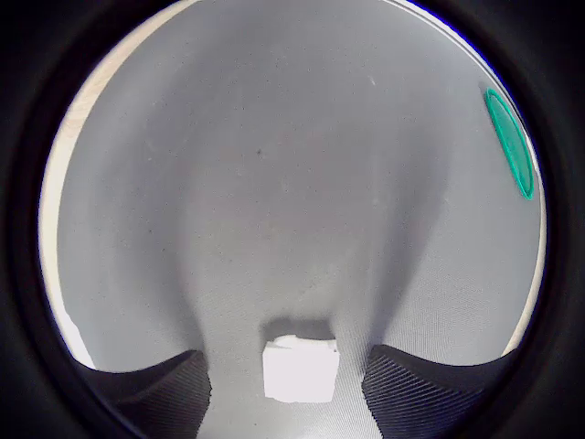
The terminal at [300, 368] lies at roughly 72 millimeters from the camera.
The spot at pixel [416, 326] is at a depth of 82 millimeters.
The estimated depth of the spot at pixel [138, 355] from the camera is 81 millimeters.
